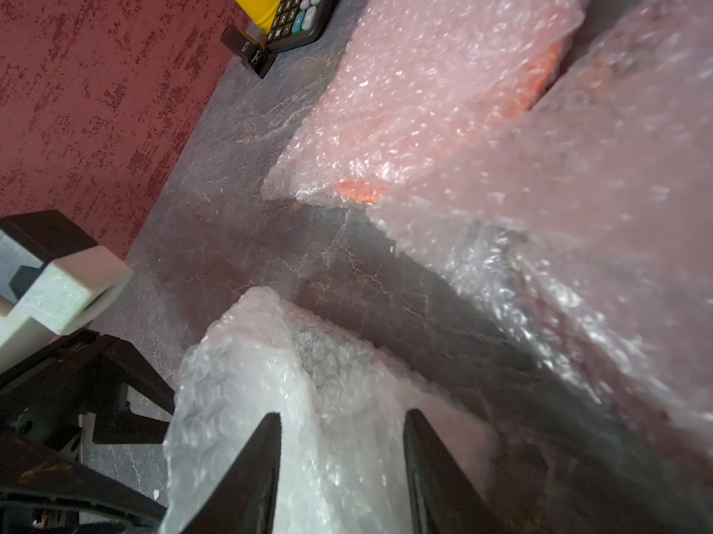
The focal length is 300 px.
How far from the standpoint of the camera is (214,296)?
0.910ft

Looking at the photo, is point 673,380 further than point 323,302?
No

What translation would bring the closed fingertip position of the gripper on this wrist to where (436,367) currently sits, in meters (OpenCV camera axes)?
(0.042, -0.006, 0.045)

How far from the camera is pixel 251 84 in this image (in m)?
0.409

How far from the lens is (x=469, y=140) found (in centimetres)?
12.9

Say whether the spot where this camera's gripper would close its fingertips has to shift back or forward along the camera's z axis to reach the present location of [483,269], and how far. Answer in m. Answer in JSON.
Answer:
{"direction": "forward", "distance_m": 0.022}

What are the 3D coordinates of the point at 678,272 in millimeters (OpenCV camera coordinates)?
(80, 1, 81)

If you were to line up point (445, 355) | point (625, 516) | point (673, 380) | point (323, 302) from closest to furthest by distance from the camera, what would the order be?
point (673, 380) < point (625, 516) < point (445, 355) < point (323, 302)

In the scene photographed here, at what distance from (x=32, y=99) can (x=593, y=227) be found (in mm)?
692

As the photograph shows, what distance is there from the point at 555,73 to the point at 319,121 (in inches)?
4.76

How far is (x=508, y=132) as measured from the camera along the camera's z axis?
12.3 centimetres

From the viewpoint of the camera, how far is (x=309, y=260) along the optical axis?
21.6cm

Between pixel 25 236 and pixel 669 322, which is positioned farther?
pixel 25 236

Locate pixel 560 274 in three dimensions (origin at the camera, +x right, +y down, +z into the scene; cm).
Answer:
(5.9, 0.2, 9.2)

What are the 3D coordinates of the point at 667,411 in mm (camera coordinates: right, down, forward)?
(70, 30, 73)

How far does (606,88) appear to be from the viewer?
0.361ft

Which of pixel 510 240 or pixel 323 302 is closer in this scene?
pixel 510 240

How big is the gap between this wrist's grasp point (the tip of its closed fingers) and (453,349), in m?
0.067

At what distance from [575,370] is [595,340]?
0.014 metres

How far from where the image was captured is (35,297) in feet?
0.371

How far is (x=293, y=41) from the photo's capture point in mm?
343

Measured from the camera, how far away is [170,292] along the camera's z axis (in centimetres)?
34.1

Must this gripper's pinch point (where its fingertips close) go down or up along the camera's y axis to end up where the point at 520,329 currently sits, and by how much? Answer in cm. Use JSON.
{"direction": "up", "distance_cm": 2.9}

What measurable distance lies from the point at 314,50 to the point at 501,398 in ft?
1.154

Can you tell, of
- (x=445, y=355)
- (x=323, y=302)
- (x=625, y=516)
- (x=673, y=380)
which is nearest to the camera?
(x=673, y=380)

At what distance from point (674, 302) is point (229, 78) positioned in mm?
578

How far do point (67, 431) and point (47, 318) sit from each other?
9.9cm
